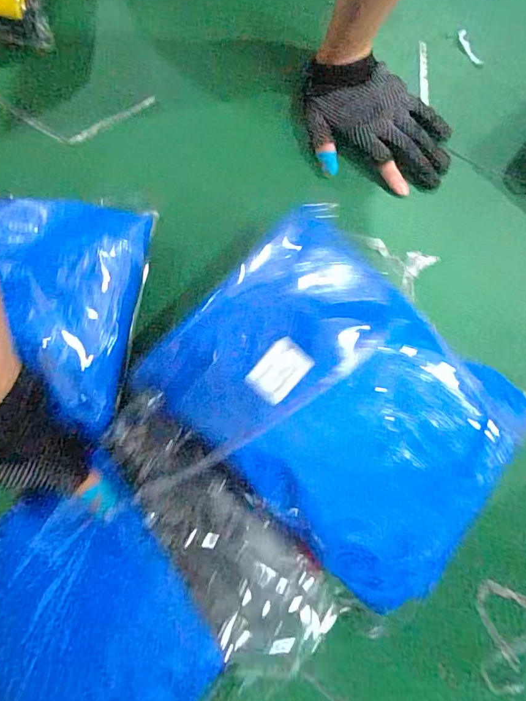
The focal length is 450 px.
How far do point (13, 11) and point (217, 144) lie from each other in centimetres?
23.4

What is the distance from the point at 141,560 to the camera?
36.3cm

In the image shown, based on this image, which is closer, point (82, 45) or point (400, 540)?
point (400, 540)

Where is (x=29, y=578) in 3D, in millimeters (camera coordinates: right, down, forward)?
(-175, 162, 384)

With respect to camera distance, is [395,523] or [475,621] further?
[475,621]

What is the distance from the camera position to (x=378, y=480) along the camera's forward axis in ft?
1.201

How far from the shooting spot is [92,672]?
37.9cm

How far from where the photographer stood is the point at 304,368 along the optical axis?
343mm

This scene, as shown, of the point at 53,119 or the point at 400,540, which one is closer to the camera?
the point at 400,540

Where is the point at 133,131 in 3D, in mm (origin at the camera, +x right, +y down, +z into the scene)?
(-136, -233, 435)

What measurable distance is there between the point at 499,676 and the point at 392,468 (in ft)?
0.740

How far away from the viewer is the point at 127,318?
41.4 cm

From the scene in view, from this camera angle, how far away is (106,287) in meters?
0.410

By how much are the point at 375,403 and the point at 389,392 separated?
0.046ft

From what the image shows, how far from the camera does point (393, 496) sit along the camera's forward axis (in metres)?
0.363

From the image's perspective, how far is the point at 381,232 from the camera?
43.2 cm

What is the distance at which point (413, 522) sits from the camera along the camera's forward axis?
1.174ft

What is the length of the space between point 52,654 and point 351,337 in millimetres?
328

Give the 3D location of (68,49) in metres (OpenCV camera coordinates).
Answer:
(-0.211, -0.327, 0.429)

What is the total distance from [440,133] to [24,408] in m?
0.458

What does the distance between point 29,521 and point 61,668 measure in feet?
0.352
